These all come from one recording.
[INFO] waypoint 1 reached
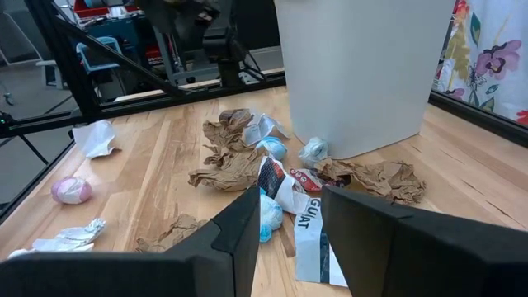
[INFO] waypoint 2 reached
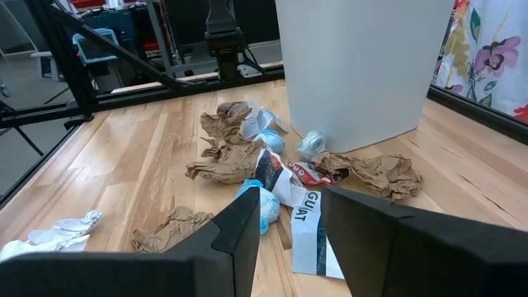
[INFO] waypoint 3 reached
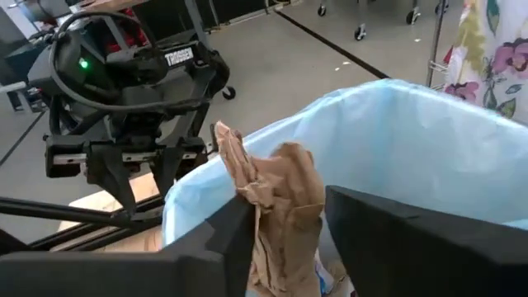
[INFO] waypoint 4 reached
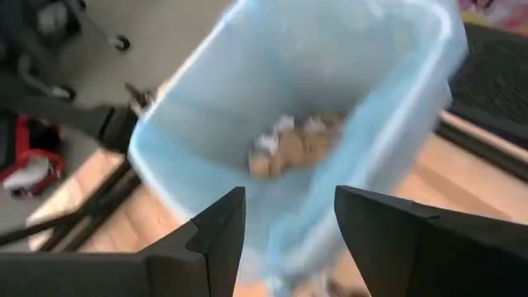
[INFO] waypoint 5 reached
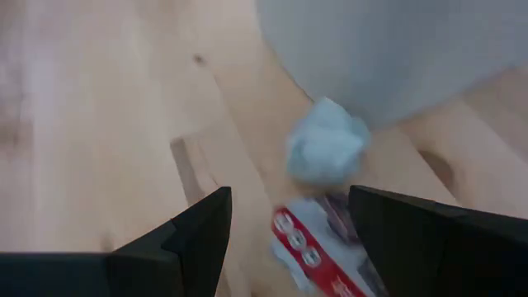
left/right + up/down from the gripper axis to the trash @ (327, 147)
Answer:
Right by 0.7 inches, up by 0.6 inches
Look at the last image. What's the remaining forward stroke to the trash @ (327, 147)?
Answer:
0.6 inches
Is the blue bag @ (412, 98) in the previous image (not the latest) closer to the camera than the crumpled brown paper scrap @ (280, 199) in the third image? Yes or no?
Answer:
No
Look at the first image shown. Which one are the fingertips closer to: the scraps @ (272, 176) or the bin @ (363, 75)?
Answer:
The scraps
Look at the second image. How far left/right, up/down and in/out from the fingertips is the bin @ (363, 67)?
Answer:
Right by 4.3 inches, up by 1.4 inches, forward by 9.6 inches
